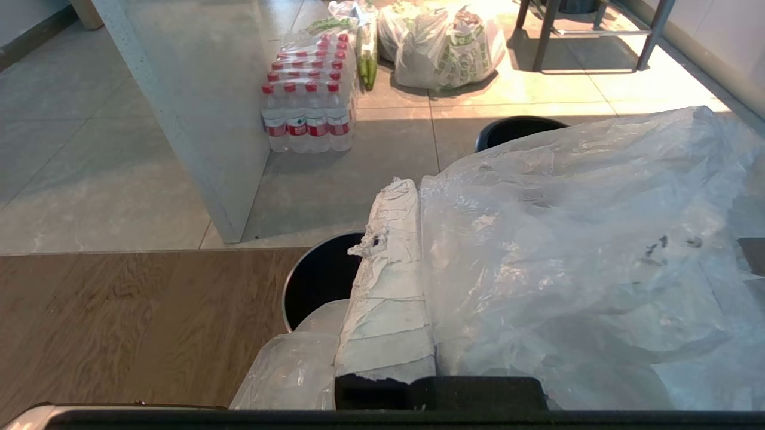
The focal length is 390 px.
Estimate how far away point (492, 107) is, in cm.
133.5
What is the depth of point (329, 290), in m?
0.607
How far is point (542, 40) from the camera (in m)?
1.411
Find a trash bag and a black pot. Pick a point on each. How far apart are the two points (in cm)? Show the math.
Trash bag: at (442, 42), depth ~ 128.9 cm
Black pot: at (320, 278), depth ~ 58.6 cm
Gap across the image ~ 74.0 cm
Depth gap = 128.9 - 58.6 = 70.3 cm
Distance = sqrt(gap across the image**2 + depth gap**2) = sqrt(74.0**2 + 70.3**2) = 102.1 cm
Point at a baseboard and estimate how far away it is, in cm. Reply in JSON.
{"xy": [40, 33], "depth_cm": 186.9}
